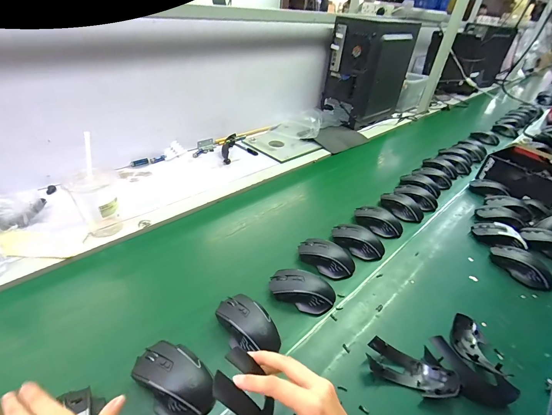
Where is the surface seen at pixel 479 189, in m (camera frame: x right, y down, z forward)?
(0.630, -0.057, 0.921)

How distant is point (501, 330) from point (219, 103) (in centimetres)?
93.7

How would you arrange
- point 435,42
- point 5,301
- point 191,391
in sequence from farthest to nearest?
point 435,42 → point 5,301 → point 191,391

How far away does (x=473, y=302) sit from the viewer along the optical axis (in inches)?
22.31

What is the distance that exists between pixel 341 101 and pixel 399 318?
0.861 m

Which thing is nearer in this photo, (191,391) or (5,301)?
(191,391)

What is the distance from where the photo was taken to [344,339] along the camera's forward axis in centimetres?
47.1

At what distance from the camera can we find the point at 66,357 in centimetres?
69.1

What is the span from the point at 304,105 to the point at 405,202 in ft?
2.179

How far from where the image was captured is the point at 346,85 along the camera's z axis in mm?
1122

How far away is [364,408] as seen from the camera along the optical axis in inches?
15.60

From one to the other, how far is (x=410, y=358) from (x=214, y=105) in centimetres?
87.3

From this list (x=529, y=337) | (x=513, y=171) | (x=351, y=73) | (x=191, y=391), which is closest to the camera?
(x=191, y=391)

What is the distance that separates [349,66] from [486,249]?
761mm

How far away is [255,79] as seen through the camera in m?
1.057

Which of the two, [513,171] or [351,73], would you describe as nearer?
[513,171]

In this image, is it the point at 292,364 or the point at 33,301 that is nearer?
the point at 292,364

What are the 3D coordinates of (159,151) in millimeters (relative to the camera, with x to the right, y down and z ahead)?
(-348, -165, 883)

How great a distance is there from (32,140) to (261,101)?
28.03 inches

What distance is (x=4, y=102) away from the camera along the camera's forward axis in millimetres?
625

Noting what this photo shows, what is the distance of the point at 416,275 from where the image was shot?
0.607 metres

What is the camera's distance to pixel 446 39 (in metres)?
1.283

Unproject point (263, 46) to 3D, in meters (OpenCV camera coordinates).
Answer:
(-0.044, -0.550, 1.013)
